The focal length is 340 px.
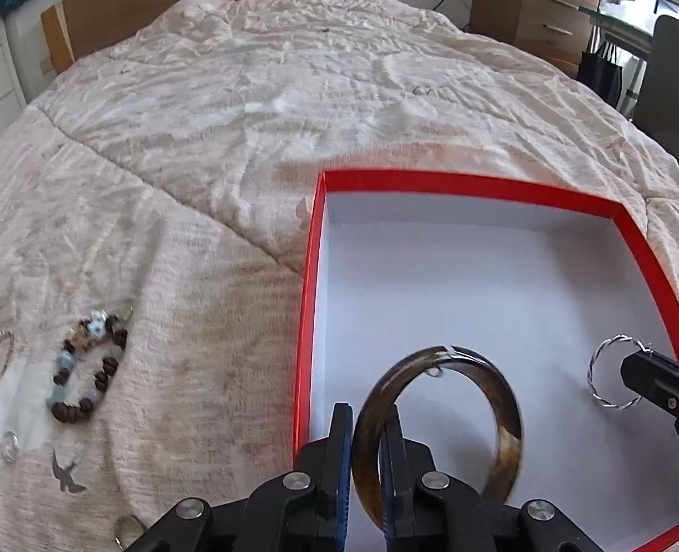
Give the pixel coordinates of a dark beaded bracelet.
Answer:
(89, 370)

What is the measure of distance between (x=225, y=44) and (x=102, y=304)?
734 mm

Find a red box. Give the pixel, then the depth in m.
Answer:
(467, 184), 0.183 m

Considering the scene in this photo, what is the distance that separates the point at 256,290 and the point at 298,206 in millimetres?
67

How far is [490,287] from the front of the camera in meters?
0.176

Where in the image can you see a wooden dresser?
[534, 9]

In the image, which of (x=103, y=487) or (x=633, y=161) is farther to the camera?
(x=633, y=161)

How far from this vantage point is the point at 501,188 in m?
0.183

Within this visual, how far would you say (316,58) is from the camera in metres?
0.483

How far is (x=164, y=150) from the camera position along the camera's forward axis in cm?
29.1

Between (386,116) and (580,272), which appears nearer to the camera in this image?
(580,272)

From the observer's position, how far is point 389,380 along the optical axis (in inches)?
4.09

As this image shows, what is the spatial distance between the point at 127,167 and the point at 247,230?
19.5 centimetres

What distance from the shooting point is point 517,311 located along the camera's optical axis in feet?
0.546

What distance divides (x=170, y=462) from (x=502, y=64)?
70.0 cm

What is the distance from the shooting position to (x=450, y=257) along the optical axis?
7.41 inches

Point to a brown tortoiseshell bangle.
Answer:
(511,420)

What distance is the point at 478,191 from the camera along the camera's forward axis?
186 mm

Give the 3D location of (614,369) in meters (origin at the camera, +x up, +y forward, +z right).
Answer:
(-0.046, 0.140, 0.153)

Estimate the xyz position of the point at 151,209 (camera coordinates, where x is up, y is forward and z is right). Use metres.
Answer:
(0.054, 0.225, -0.140)

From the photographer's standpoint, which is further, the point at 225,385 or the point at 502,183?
the point at 502,183
